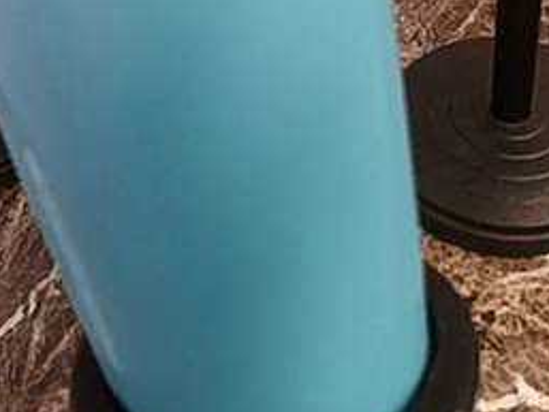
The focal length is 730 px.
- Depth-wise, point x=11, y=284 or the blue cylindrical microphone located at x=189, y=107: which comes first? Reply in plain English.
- Of point x=11, y=284 and the blue cylindrical microphone located at x=189, y=107, the lower depth value goes to the blue cylindrical microphone located at x=189, y=107.
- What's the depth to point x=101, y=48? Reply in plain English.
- The range from the camera to point x=101, y=48 is 5.0 centimeters.
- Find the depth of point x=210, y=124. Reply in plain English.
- The depth of point x=210, y=124 is 5.2 centimeters.
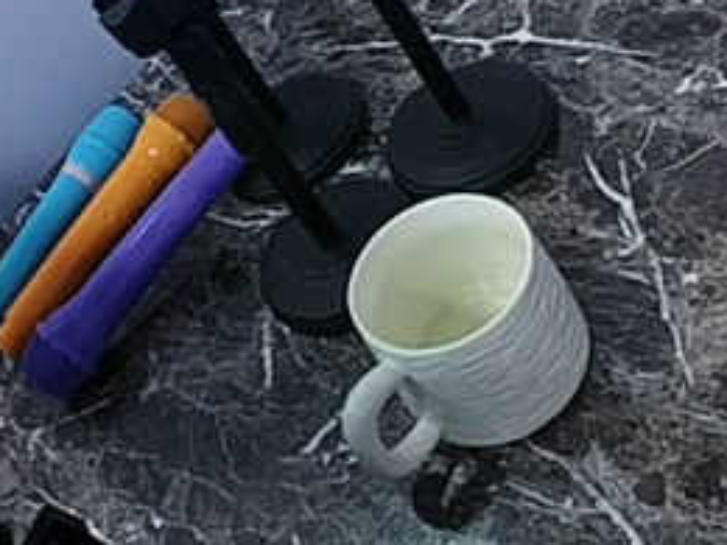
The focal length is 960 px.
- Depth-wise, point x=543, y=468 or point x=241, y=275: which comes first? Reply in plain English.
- Of point x=543, y=468 and point x=241, y=275, the lower depth value goes to point x=543, y=468.
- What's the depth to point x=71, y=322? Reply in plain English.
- The range from the camera to point x=71, y=322 is 60.0 centimeters.
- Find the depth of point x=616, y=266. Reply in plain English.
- The depth of point x=616, y=266 is 49.6 centimeters.
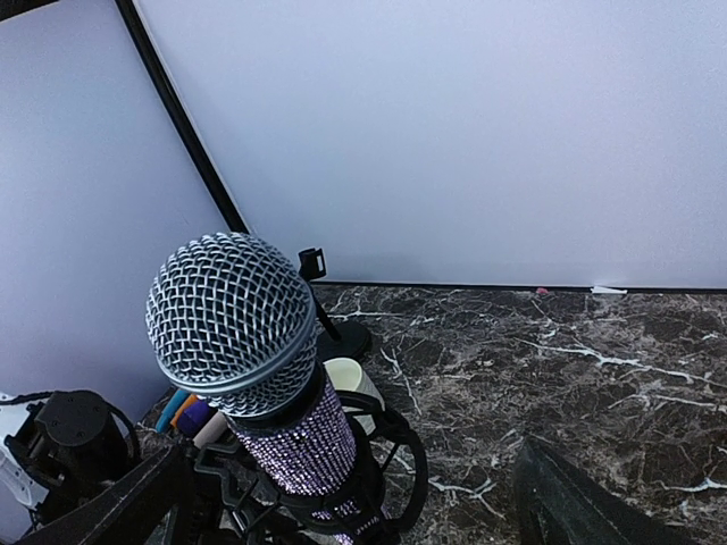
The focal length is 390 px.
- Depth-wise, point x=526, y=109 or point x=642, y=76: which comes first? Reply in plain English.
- Of point x=526, y=109 and point x=642, y=76, the lower depth value goes to point x=642, y=76.
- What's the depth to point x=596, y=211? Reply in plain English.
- The range from the camera to point x=596, y=211 is 51.2 centimeters.
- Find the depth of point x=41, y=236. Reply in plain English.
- The depth of point x=41, y=236 is 62.5 centimeters.
